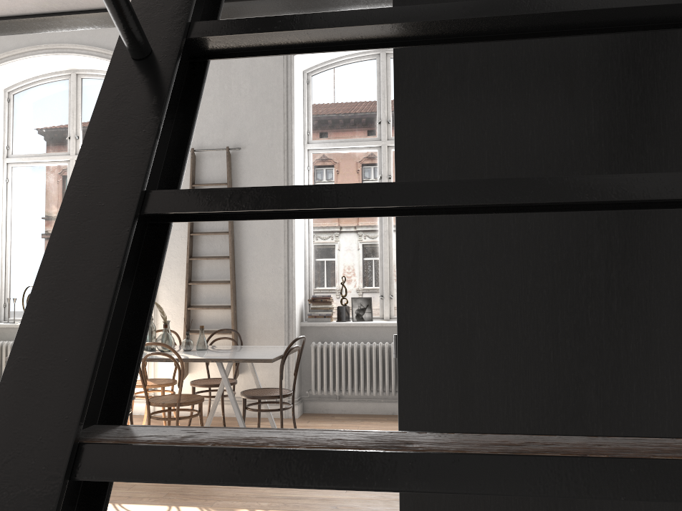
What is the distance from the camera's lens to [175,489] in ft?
13.6

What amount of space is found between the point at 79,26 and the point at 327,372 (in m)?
4.55

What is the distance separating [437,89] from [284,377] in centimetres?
556

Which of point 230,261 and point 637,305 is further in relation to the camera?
point 230,261

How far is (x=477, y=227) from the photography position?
1.16m

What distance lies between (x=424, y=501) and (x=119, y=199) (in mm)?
824

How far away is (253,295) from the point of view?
6.55 metres

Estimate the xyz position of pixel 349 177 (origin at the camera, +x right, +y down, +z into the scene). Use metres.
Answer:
(0.09, -0.86, 6.99)

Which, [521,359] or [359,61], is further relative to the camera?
[359,61]

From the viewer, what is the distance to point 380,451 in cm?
46

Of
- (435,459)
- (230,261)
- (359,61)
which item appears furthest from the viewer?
(359,61)

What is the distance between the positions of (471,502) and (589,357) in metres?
0.33

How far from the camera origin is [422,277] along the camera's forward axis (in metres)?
1.17

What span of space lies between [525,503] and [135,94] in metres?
0.94

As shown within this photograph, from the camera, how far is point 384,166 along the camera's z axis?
271 inches

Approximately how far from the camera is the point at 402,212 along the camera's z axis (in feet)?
2.08

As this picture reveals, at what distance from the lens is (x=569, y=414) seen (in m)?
1.12

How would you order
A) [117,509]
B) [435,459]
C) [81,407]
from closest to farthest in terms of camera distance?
[435,459], [81,407], [117,509]

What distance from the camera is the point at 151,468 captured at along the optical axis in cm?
47

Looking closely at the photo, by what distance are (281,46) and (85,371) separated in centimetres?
45

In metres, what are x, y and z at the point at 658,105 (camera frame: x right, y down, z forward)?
(0.56, -0.27, 1.13)

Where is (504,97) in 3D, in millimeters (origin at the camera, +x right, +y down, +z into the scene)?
(300, -290, 1167)

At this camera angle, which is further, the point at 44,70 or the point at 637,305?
the point at 44,70
